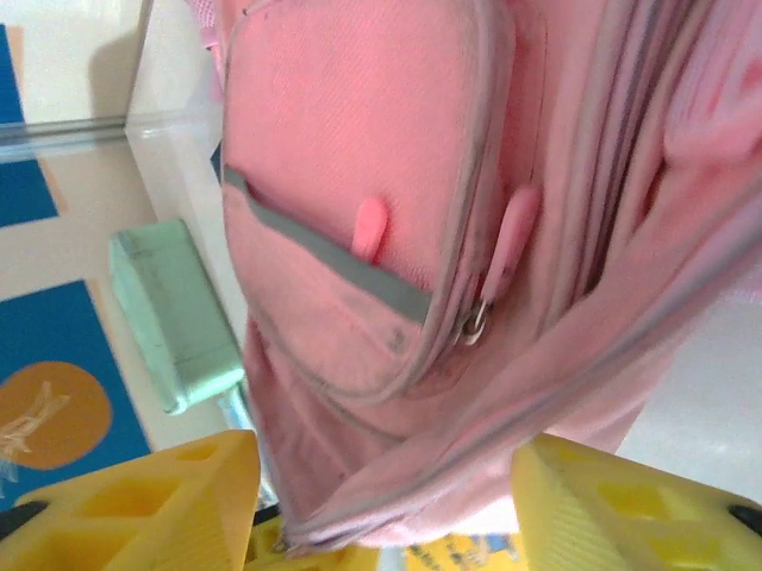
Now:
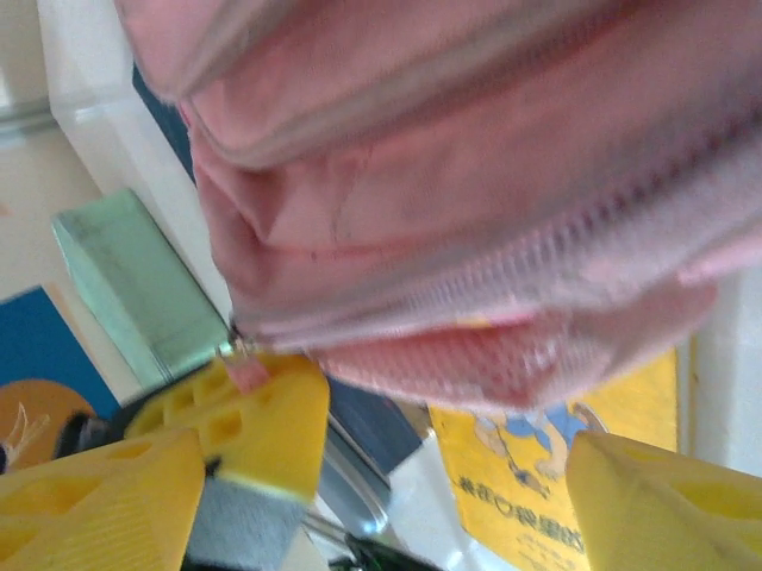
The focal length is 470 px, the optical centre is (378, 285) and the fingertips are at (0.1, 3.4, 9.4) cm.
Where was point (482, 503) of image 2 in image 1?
[424, 568]
